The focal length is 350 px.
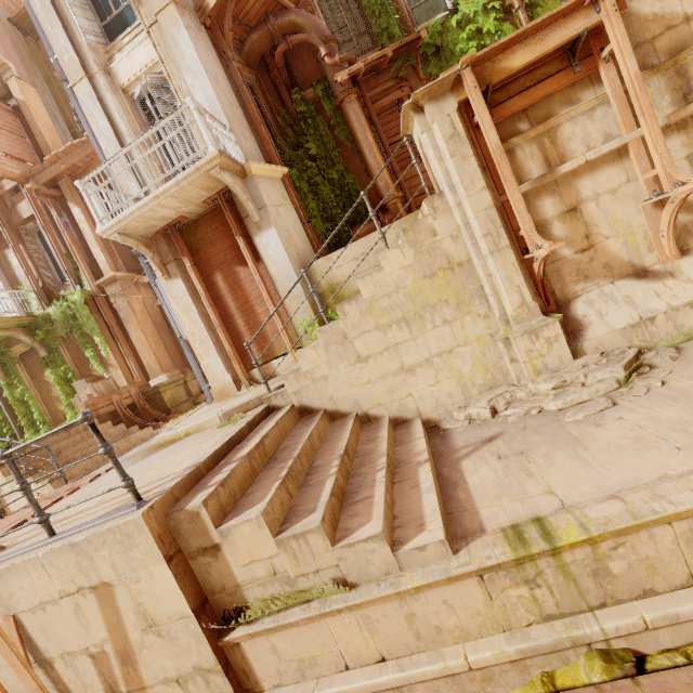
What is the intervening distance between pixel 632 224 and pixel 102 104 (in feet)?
37.1

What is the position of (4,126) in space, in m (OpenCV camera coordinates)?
(-12.18, -7.85, 12.35)

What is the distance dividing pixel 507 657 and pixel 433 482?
56.4 inches

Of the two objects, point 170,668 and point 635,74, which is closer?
point 170,668

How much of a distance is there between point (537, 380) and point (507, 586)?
3.01 meters

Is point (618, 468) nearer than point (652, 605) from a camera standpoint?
No

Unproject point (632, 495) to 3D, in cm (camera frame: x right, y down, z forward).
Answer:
(222, 115, 268)

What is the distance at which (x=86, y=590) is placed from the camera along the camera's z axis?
126 inches

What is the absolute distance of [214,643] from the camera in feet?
10.3

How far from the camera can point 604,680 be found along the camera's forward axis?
2574 mm

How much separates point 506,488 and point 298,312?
5.74 meters

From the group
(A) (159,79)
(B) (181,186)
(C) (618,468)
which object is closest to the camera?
(C) (618,468)

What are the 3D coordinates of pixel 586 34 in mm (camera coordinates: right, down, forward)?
(3045, -3965, 4398)

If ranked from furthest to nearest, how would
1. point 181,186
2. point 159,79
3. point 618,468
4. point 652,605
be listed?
1. point 159,79
2. point 181,186
3. point 618,468
4. point 652,605

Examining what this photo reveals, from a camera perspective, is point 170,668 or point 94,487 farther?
point 94,487

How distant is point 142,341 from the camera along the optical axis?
1321 centimetres

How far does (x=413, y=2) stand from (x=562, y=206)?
910cm

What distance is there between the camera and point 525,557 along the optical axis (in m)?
2.65

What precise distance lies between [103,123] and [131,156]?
96cm

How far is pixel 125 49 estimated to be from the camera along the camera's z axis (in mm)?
8281

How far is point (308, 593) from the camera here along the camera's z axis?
3.09 meters

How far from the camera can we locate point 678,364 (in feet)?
14.0

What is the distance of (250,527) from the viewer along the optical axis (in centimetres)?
309
